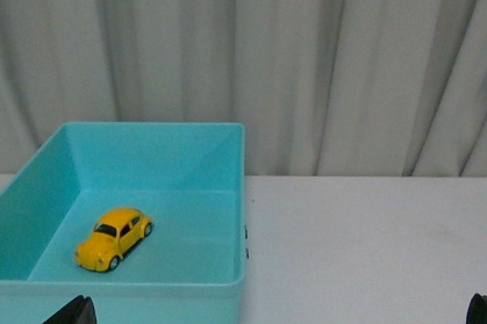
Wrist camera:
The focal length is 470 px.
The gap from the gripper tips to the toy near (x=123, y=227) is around sixteen inches.
